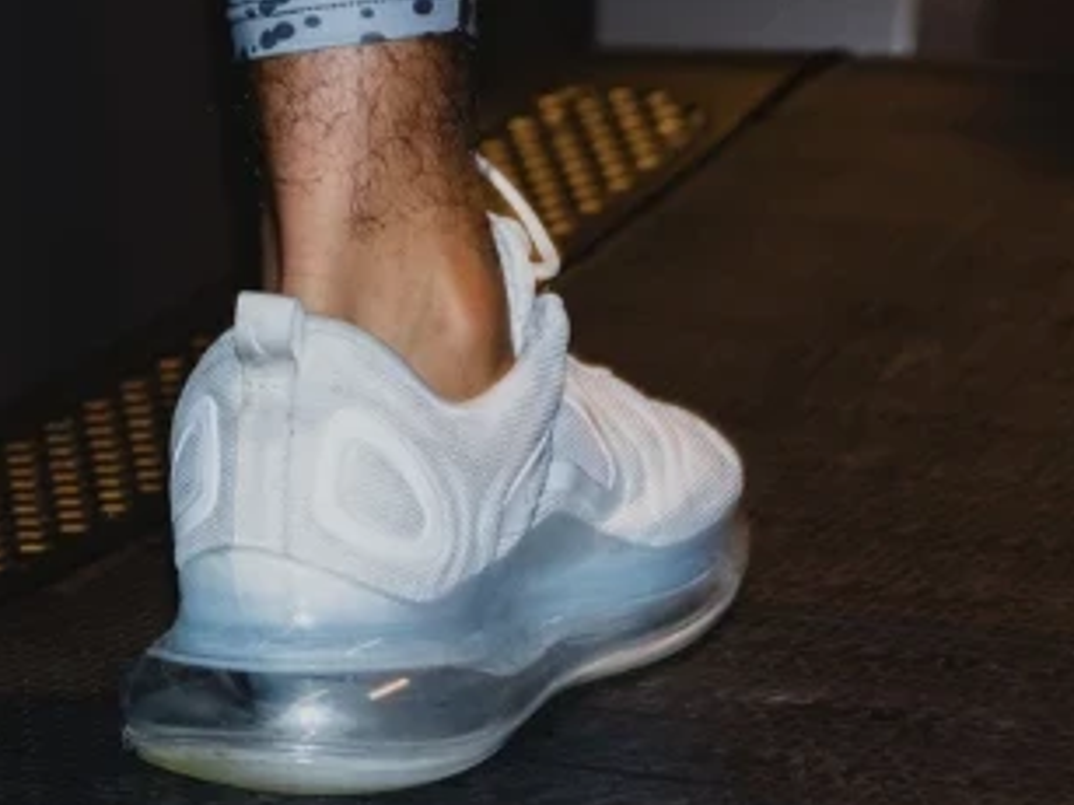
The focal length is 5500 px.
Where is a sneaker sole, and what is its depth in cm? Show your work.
Location: (404, 694)
Opposite edges: (138, 750), (739, 589)
Span in pixels = √((739 - 138)² + (750 - 589)²) = 622 px
True span ≈ 18.7 cm
Depth = focal length · true span / span in pixels = 5500 · 18.7 / 622 = 165.4 cm
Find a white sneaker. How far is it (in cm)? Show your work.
Location: (418, 544)
Opposite edges: (124, 691), (711, 432)
Span in pixels = √((711 - 124)² + (691 - 432)²) = 642 px
True span ≈ 19.3 cm
Depth = focal length · true span / span in pixels = 5500 · 19.3 / 642 = 165.3 cm
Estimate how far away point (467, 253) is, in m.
1.70
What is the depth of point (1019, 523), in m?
1.92
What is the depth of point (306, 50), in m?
1.70
